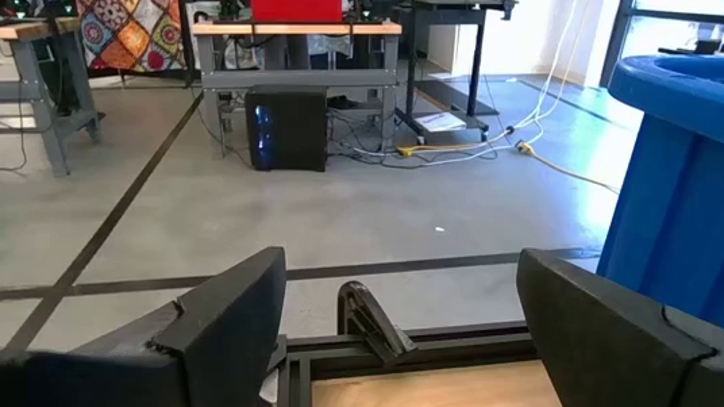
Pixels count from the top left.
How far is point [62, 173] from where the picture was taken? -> 2.47 m
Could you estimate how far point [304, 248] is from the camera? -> 1.94 m
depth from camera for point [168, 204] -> 2.23 m
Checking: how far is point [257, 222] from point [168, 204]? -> 0.51 m
